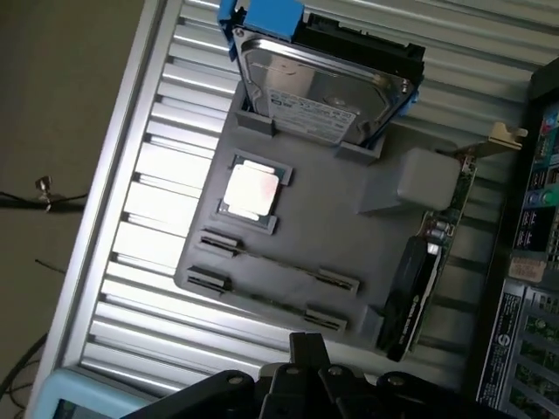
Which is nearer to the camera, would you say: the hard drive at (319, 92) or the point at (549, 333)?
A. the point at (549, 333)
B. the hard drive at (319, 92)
B. the hard drive at (319, 92)

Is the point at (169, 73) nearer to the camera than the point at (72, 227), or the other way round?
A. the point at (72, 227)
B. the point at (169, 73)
B. the point at (169, 73)

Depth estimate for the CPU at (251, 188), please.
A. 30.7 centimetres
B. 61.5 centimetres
A. 30.7 centimetres

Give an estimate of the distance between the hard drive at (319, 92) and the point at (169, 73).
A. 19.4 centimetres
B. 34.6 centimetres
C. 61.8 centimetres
A. 19.4 centimetres

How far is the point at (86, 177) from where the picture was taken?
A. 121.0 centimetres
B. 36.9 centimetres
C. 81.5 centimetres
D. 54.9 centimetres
A. 121.0 centimetres

